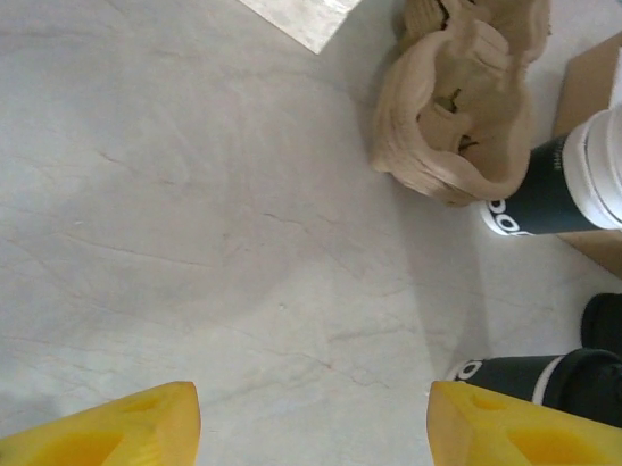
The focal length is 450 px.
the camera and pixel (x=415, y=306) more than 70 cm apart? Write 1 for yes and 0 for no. 0
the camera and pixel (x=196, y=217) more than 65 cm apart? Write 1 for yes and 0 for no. 0
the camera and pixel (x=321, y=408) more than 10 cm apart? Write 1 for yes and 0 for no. 1
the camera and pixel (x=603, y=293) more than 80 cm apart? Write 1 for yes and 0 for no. 0
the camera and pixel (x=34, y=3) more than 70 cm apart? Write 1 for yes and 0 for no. 0
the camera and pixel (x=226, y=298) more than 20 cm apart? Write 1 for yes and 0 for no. 1
